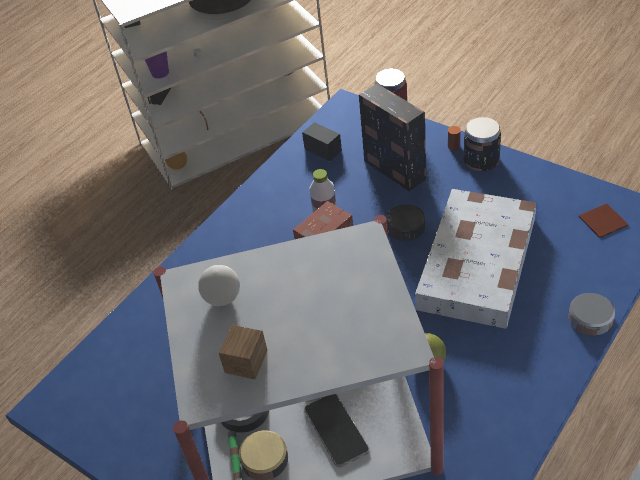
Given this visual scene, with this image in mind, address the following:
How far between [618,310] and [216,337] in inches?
32.91

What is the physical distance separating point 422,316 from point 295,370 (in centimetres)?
51.8

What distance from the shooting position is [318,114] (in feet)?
7.419

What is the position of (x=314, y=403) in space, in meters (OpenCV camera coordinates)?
(-0.010, 0.305, 1.645)

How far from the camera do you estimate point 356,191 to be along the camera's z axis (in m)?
2.054

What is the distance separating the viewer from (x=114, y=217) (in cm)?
317.4

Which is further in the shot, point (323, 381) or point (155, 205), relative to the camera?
point (155, 205)

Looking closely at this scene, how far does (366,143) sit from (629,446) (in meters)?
1.104

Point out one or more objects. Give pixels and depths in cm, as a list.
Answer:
- can (405,222): 192.2 cm
- block (243,351): 130.1 cm

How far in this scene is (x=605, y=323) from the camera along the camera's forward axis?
168.9cm

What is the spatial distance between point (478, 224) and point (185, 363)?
0.778 metres

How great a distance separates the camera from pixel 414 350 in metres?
1.335

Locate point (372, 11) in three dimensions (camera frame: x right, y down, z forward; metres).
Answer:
(0.233, -1.015, 3.913)

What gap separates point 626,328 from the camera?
2625mm

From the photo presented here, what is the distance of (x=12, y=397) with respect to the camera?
2678 millimetres

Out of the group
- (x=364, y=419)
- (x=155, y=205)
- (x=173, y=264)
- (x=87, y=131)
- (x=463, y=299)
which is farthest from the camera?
(x=87, y=131)

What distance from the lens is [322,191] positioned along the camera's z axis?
6.267ft

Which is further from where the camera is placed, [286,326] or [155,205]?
[155,205]
